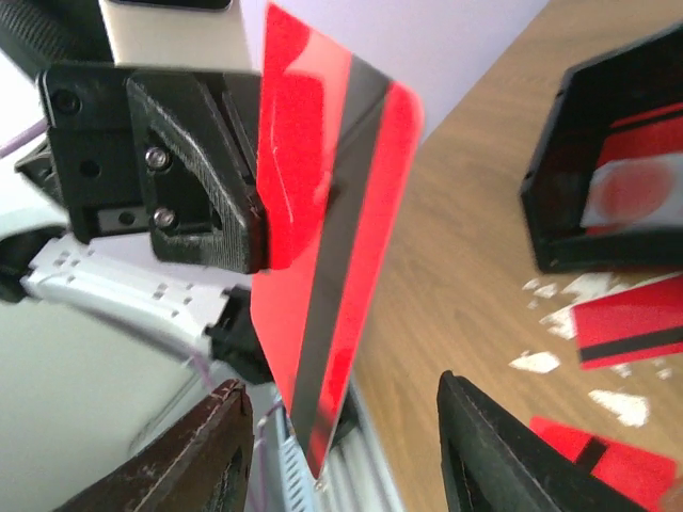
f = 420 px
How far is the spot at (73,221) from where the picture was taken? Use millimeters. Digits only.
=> 153
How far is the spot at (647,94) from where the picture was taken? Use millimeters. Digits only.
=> 338
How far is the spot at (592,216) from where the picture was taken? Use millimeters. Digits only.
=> 337
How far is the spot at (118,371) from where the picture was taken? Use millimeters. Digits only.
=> 800
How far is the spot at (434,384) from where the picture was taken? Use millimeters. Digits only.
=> 376
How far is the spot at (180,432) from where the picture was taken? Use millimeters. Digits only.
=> 67
